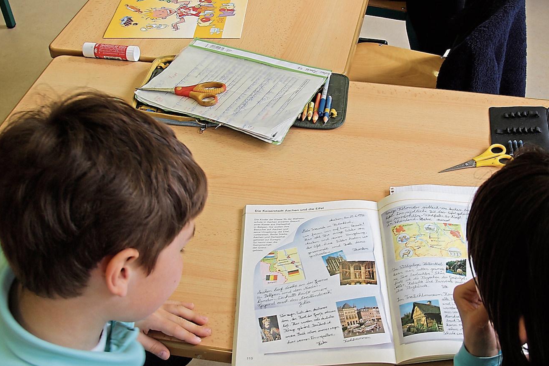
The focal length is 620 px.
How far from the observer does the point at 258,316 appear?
2.82 ft

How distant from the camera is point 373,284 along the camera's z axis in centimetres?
88

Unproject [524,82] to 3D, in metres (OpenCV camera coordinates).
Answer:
(0.59, -0.24, 1.44)

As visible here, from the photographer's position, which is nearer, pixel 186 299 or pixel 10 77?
pixel 186 299

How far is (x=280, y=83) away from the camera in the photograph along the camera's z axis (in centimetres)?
120

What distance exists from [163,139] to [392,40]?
2087 millimetres

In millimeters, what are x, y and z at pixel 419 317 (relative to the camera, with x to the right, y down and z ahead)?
(197, 182, 830)

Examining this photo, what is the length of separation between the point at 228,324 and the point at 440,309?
290 millimetres

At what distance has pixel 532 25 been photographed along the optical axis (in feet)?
8.91

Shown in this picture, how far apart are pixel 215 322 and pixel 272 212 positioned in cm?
21

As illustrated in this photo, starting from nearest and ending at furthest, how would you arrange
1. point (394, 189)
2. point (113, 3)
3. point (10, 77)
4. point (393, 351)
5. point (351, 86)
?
point (393, 351) < point (394, 189) < point (351, 86) < point (113, 3) < point (10, 77)

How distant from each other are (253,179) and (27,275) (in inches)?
17.3

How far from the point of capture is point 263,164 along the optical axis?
1.08 m

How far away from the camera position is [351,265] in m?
0.91

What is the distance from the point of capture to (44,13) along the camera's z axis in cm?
292

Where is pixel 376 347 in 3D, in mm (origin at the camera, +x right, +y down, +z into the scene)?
(135, 218, 816)

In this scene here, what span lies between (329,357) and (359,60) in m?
1.08

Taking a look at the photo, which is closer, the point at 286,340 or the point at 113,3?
the point at 286,340

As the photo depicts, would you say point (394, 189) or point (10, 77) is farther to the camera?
point (10, 77)

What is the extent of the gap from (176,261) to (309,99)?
502mm

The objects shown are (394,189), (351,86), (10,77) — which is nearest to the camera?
(394,189)

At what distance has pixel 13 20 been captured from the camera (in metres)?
2.85

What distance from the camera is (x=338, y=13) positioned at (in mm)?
1409
